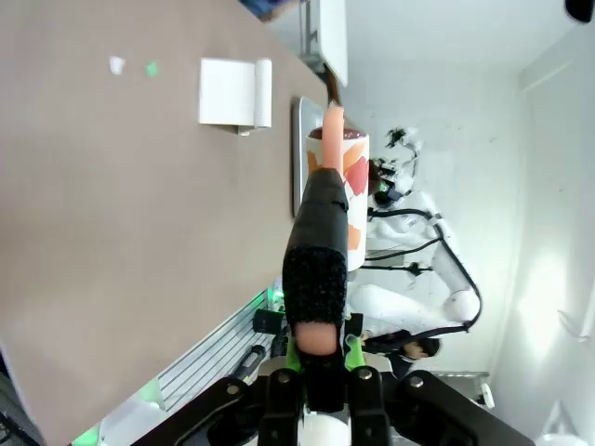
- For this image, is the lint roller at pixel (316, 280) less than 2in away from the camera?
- nope
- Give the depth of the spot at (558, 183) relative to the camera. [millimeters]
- Roughly 2445mm.
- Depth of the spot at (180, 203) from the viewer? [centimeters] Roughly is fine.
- It's about 45cm away.
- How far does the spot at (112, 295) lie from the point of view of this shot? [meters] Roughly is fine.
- That's 0.33m.
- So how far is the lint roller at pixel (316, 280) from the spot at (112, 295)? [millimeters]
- About 322mm apart.
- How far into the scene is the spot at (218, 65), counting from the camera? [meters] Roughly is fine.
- Roughly 0.46m.
